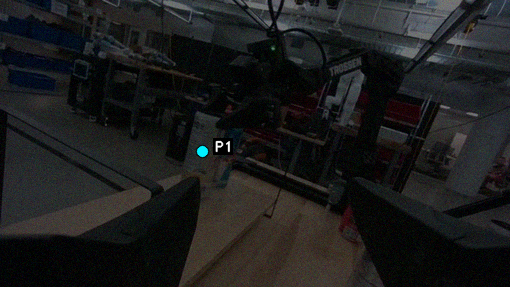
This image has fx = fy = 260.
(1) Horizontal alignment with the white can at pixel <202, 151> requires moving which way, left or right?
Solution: left
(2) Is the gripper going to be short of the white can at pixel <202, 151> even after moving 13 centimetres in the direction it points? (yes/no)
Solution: yes
